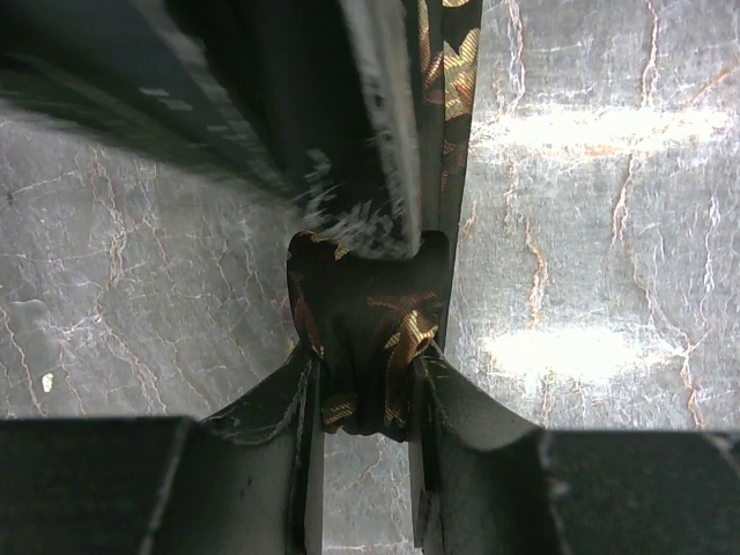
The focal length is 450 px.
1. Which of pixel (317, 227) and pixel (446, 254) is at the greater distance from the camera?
pixel (446, 254)
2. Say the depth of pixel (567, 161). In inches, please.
5.7 in
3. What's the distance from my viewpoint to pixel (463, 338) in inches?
6.2 in
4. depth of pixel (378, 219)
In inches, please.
3.4 in
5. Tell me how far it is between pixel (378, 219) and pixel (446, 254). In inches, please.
1.9 in
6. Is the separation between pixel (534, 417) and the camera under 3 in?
no
